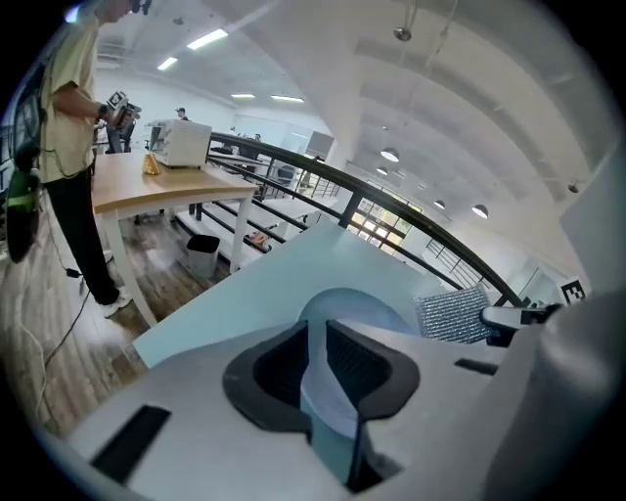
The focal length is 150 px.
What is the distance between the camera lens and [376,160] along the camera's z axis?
5619 mm

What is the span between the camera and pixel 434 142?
310.4 cm

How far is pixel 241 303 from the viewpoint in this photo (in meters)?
0.21

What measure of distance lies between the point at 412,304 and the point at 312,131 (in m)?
5.84

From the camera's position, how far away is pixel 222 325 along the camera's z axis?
0.547 feet

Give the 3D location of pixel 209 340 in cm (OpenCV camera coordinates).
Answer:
(-12.9, 11.1, 14.3)

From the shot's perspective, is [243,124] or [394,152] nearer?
[394,152]

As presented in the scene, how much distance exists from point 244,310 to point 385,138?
20.610 feet

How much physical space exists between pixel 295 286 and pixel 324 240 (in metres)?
0.28

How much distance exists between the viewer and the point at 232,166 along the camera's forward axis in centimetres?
100.7

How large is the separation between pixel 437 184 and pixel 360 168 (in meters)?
3.48

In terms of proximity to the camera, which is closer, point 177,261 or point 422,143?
point 177,261

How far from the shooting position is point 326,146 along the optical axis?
458.2 centimetres

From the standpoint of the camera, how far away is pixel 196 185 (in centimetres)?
51.8

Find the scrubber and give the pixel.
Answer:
(452, 314)

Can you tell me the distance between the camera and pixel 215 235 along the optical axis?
1294 millimetres

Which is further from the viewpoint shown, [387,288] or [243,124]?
[243,124]

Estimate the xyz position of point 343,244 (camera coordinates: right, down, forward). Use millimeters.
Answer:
(116, -23, 586)
